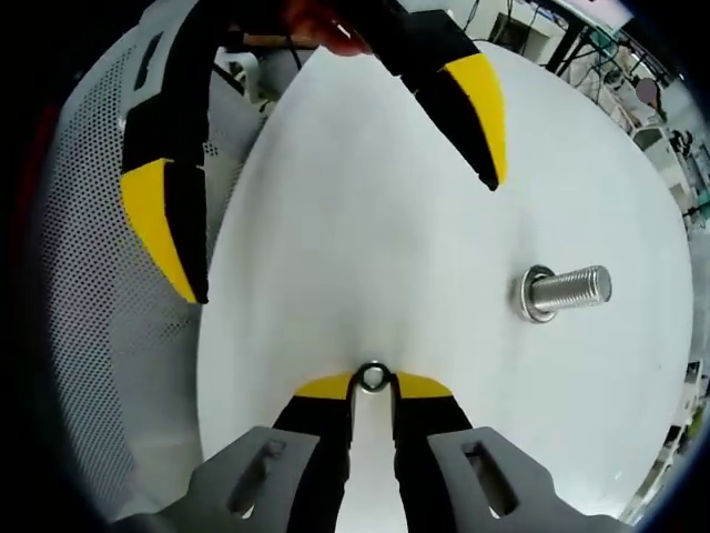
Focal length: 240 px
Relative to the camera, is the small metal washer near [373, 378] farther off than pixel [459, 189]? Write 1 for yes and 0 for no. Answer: 0
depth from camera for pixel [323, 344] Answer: 127 millimeters.
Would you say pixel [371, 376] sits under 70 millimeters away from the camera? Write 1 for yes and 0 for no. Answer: 0
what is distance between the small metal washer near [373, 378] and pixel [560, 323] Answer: 140 millimeters.
